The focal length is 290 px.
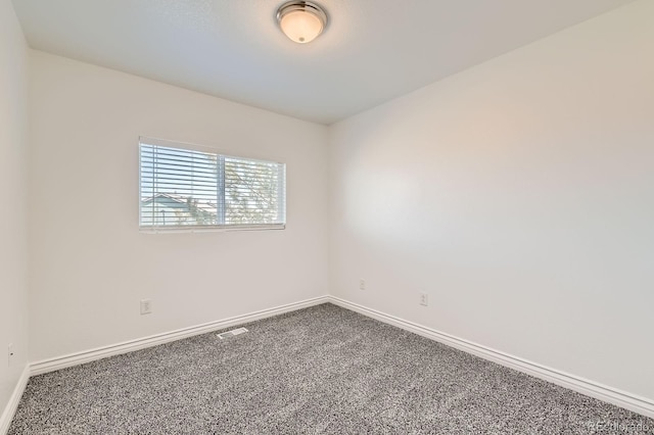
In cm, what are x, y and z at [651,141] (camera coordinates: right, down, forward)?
(182, -43, 163)

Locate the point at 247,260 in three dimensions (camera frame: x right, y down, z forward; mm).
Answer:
(-857, 470, 3152)

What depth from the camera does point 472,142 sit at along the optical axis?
7.89ft

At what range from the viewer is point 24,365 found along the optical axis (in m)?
1.93

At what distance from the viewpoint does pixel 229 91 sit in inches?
109

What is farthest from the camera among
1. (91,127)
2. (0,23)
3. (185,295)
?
(185,295)

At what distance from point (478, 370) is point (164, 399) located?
214 centimetres

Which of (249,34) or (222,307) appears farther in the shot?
(222,307)

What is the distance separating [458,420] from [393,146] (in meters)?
2.34

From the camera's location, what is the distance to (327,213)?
12.6 feet

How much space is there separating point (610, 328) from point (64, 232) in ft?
12.3

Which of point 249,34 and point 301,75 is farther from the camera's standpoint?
point 301,75

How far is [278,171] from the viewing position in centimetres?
343

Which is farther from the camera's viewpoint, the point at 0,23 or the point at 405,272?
the point at 405,272

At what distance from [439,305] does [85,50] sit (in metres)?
3.46

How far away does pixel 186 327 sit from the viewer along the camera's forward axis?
108 inches

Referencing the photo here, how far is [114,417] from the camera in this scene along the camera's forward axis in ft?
5.37

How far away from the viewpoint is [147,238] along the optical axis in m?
2.54

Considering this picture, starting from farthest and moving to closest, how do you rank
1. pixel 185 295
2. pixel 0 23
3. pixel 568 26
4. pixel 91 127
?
pixel 185 295 → pixel 91 127 → pixel 568 26 → pixel 0 23

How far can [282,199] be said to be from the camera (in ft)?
11.3

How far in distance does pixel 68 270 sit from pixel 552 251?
138 inches

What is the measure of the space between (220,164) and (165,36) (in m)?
1.21

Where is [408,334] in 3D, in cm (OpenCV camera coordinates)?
(78, 112, 279)
